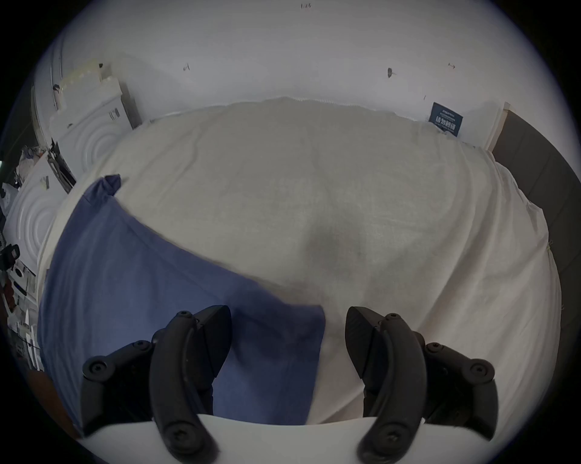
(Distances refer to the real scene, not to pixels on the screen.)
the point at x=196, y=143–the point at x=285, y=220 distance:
11.7 in.
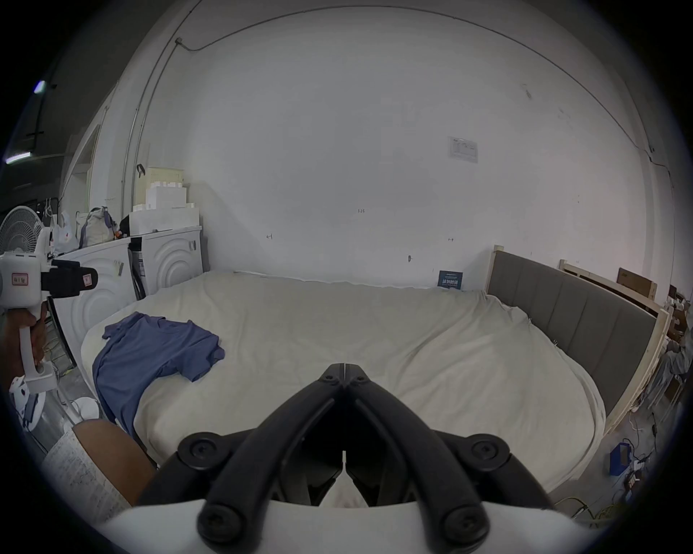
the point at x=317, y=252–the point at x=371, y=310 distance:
25.7 in.
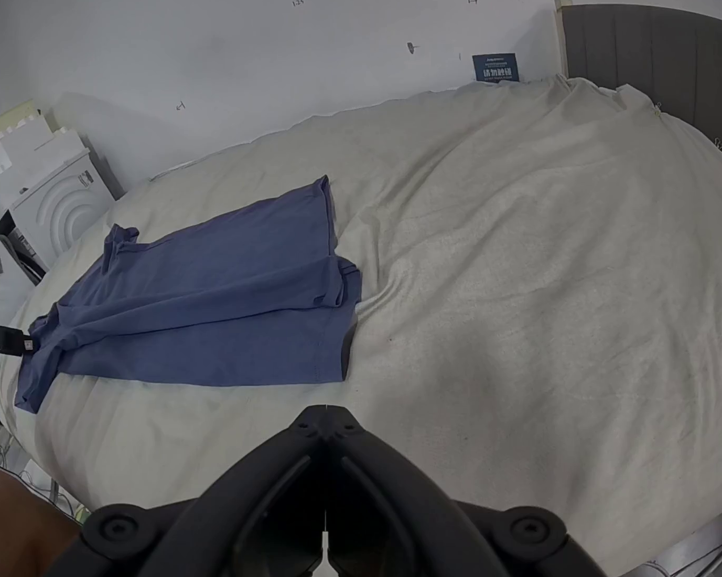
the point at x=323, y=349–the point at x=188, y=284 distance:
8.9 in.
